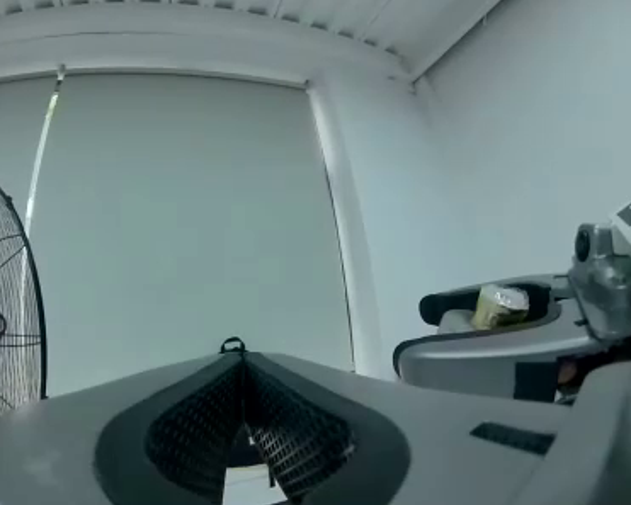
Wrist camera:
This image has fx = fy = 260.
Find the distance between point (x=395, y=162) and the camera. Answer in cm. Close to 162.9 centimetres.
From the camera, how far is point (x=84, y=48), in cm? 78.5 centimetres, roughly.
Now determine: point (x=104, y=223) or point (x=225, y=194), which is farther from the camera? Point (x=225, y=194) is further.
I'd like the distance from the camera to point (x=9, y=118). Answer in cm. Estimated at 62.2 centimetres.
